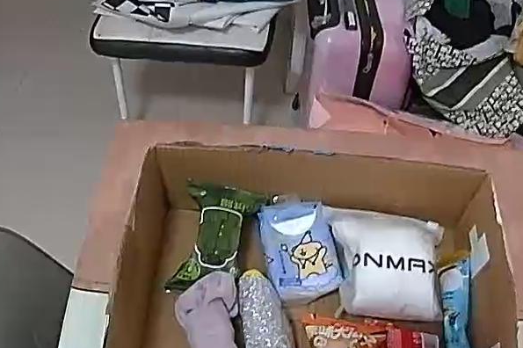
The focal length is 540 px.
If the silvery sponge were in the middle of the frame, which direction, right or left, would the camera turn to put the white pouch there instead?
Right
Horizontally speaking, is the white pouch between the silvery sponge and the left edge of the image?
No
